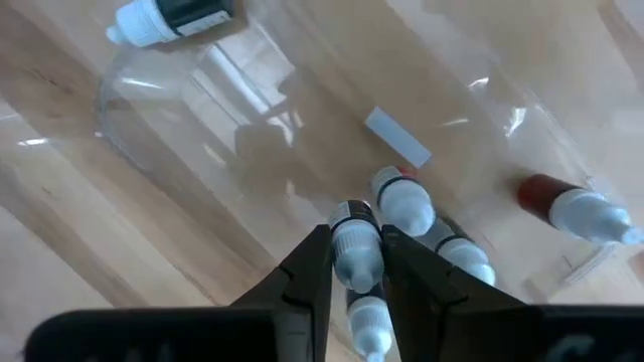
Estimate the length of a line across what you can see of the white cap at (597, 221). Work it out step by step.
Actual size ≈ 1.5 cm
Endpoints: (591, 241), (605, 199)
Size in the image = √((605 - 591)² + (241 - 199)²) = 44 px
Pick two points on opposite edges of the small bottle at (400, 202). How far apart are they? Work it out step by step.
Actual size ≈ 1.7 cm
Endpoints: (385, 217), (420, 185)
Size in the image = √((420 - 385)² + (217 - 185)²) = 47 px
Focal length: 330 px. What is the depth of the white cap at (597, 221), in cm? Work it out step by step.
Depth = focal length × actual size / size in the image = 330 × 1.5 / 44 = 11.2 cm
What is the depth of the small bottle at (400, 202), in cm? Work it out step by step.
Depth = focal length × actual size / size in the image = 330 × 1.7 / 47 = 11.9 cm
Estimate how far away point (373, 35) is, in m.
0.137
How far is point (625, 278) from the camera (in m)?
0.160
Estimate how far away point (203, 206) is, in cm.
15.8
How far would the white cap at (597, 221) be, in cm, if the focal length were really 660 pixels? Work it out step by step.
Depth = focal length × actual size / size in the image = 660 × 1.5 / 44 = 22.5 cm
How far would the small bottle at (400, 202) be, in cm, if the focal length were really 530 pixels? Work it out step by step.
Depth = focal length × actual size / size in the image = 530 × 1.7 / 47 = 19.2 cm
